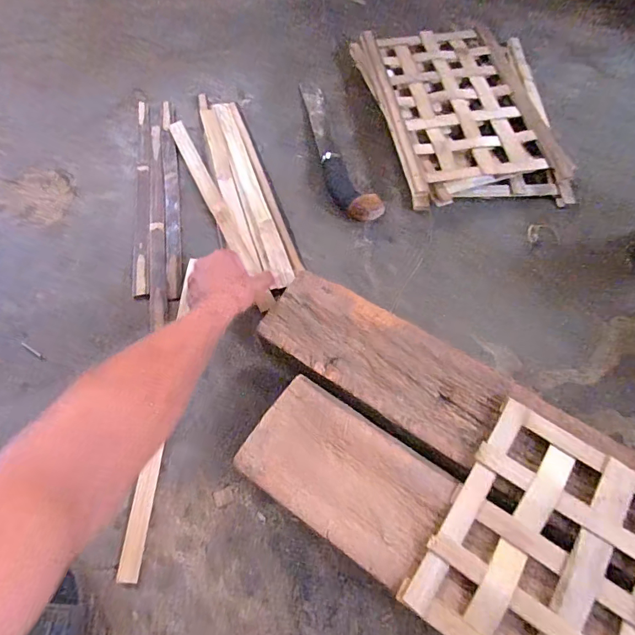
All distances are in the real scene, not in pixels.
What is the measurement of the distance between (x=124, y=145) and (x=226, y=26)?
1.124 ft

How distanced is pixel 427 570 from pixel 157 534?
28.3cm

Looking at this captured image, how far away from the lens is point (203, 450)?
498mm

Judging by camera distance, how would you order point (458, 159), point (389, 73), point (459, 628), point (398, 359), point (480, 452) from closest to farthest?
point (459, 628) → point (480, 452) → point (398, 359) → point (458, 159) → point (389, 73)

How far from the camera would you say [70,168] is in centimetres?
68.8

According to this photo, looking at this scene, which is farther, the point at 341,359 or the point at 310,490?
the point at 341,359

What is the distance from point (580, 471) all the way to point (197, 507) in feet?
1.322

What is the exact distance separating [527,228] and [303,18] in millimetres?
601

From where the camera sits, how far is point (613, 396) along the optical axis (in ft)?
1.632

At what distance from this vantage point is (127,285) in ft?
1.971

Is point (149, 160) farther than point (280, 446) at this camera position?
Yes

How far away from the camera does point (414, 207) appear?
2.031 feet

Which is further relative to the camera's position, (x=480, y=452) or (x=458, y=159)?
(x=458, y=159)

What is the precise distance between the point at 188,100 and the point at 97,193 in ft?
0.768

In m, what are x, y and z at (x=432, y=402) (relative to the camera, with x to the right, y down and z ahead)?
(0.126, 0.093, 0.469)

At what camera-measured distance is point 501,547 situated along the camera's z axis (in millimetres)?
395

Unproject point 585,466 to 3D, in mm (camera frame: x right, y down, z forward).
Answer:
(267, 149, 427)

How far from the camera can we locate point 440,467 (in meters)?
0.435

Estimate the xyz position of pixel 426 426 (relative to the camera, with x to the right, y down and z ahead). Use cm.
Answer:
(11.6, 11.6, 45.7)

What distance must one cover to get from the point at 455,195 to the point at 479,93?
0.217m

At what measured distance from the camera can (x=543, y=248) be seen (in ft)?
1.975

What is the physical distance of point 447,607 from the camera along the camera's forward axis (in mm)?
377

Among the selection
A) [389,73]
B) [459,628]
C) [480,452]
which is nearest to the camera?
[459,628]
